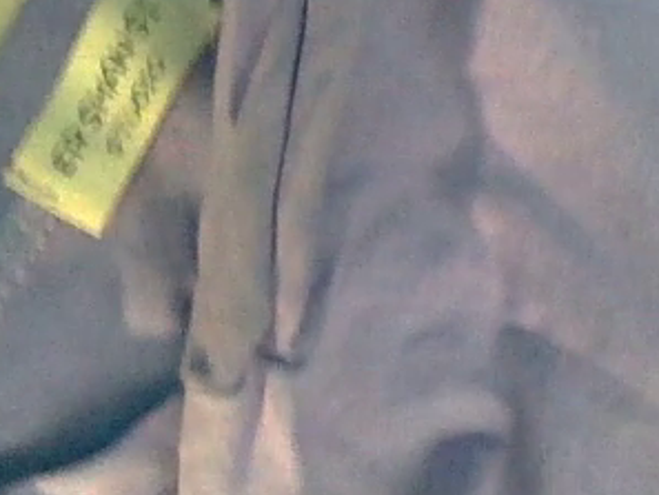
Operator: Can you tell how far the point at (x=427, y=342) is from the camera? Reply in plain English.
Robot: Relative to the camera, the point at (x=427, y=342) sits at a depth of 14.0cm.
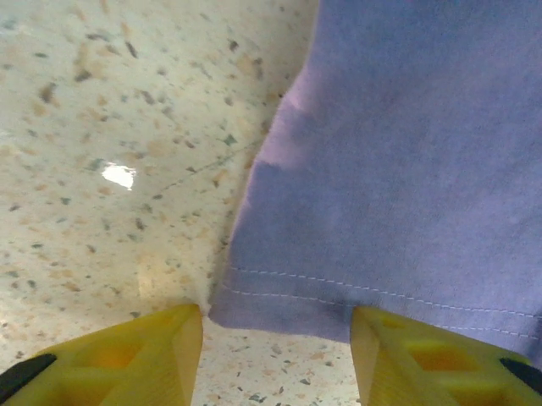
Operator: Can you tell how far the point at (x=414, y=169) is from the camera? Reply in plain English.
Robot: Relative to the camera, the point at (x=414, y=169) sits at a depth of 8.4cm.
